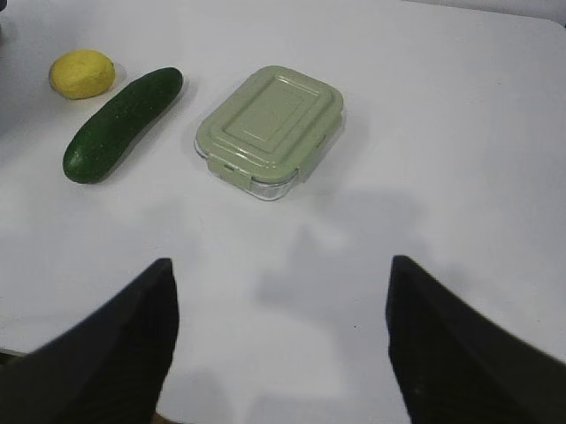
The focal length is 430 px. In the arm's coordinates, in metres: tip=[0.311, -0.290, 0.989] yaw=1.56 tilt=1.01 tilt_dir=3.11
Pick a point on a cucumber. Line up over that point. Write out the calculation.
Cucumber: at (103, 140)
Spot straight below the gripper: (266, 406)
Offset right in the picture ≈ -0.154 m
Offset up in the picture ≈ 0.227 m
Picture right, in the arm's axes = (cos(yaw), sin(yaw)) = (cos(1.56), sin(1.56)) = (0.011, 1.000)
Picture up, in the arm's axes = (-sin(yaw), cos(yaw)) = (-1.000, 0.011)
Move = offset right × picture right + offset up × picture up = -0.154 × (0.011, 1.000) + 0.227 × (-1.000, 0.011) = (-0.229, -0.152) m
Goal = tip + move = (0.311, -0.290) + (-0.229, -0.152) = (0.082, -0.442) m
Length of the move = √((-0.229)² + (-0.152)²) = 0.275 m
Lined up already (within 0.02 m)? 0.275 ≥ 0.02, so no
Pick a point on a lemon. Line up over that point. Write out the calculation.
Lemon: at (81, 74)
Spot straight below the gripper: (266, 406)
Offset right in the picture ≈ -0.199 m
Offset up in the picture ≈ 0.324 m
Picture right, in the arm's axes = (cos(yaw), sin(yaw)) = (cos(1.56), sin(1.56)) = (0.011, 1.000)
Picture up, in the arm's axes = (-sin(yaw), cos(yaw)) = (-1.000, 0.011)
Move = offset right × picture right + offset up × picture up = -0.199 × (0.011, 1.000) + 0.324 × (-1.000, 0.011) = (-0.326, -0.195) m
Goal = tip + move = (0.311, -0.290) + (-0.326, -0.195) = (-0.015, -0.485) m
Length of the move = √((-0.326)² + (-0.195)²) = 0.380 m
Lined up already (within 0.02 m)? 0.380 ≥ 0.02, so no
